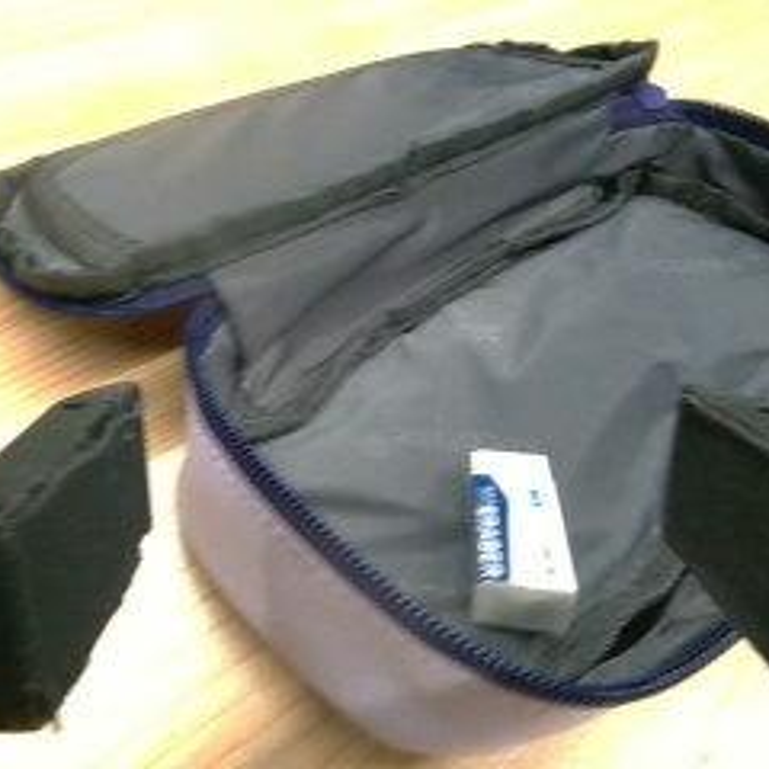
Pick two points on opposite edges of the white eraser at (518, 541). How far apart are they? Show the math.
Real span ~ 1.7 cm
Edge pixels: (475, 541), (565, 541)
Span in the image = 565 - 475 = 90 px
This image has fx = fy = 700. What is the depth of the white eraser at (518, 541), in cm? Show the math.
Depth = focal length * real span / span in the image = 700 * 1.7 / 90 = 13.2 cm
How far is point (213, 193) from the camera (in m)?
0.180
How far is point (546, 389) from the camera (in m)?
0.190
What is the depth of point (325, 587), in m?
0.113
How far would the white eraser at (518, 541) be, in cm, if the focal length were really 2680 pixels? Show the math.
Depth = focal length * real span / span in the image = 2680 * 1.7 / 90 = 50.6 cm
